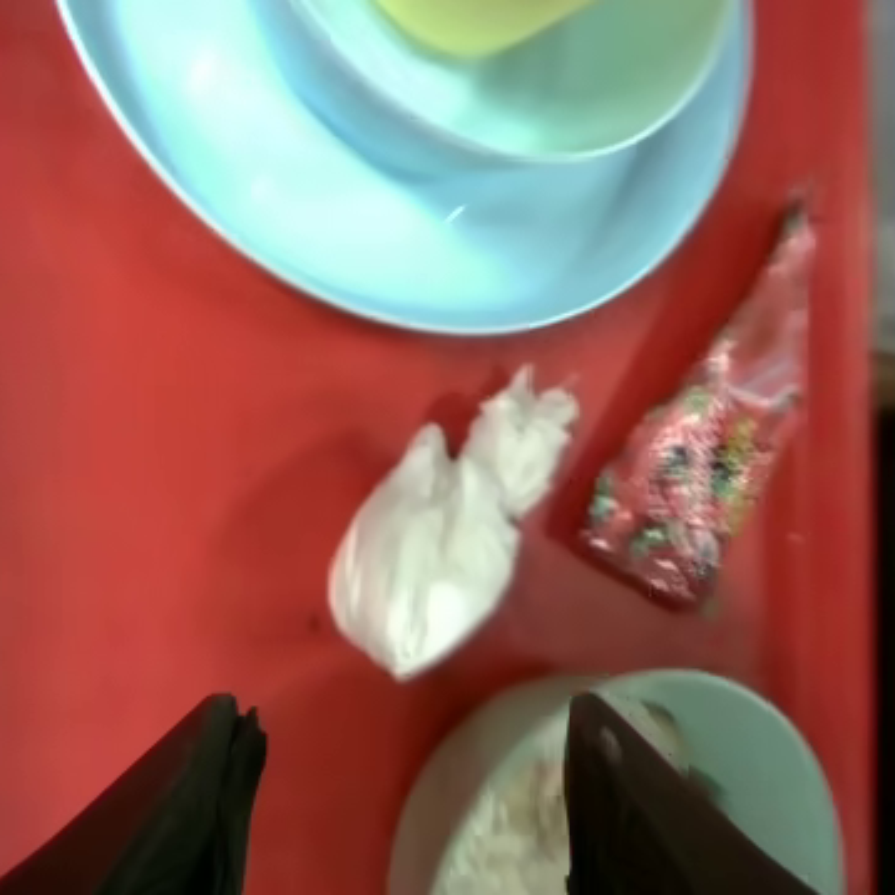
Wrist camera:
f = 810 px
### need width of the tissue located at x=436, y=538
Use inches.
~1.4 in

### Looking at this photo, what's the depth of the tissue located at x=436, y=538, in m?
~0.180 m

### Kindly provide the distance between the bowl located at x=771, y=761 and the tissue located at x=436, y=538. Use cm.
~10.1 cm

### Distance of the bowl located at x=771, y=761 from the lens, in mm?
~195 mm

